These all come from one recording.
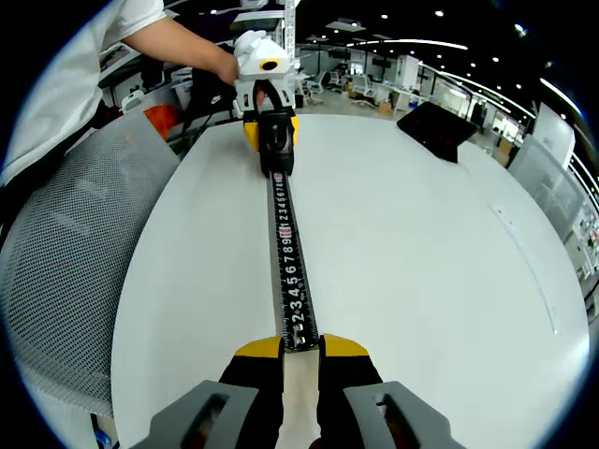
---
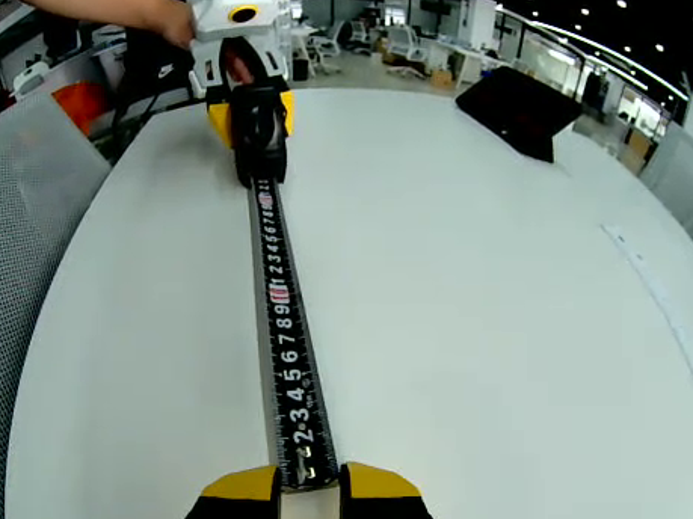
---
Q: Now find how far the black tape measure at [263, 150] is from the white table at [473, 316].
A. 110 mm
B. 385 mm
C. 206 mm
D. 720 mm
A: C
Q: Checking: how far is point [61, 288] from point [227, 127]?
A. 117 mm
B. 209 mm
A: B
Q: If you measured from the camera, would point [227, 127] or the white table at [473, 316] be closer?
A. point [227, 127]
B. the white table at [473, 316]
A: B
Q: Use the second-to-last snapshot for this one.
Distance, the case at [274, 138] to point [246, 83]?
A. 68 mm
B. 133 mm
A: B
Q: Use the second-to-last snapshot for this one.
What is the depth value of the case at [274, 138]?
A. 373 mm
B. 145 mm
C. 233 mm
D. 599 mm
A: C
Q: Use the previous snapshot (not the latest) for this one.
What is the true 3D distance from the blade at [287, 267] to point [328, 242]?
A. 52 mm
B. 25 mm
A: A
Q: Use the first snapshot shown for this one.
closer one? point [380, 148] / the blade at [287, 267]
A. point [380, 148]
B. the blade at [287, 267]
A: B
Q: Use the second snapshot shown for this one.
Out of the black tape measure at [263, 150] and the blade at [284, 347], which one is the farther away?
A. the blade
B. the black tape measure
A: B
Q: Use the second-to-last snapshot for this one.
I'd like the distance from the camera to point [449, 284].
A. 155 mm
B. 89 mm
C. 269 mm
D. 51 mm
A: A
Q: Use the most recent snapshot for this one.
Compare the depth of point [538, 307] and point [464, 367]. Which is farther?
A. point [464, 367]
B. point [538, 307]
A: B
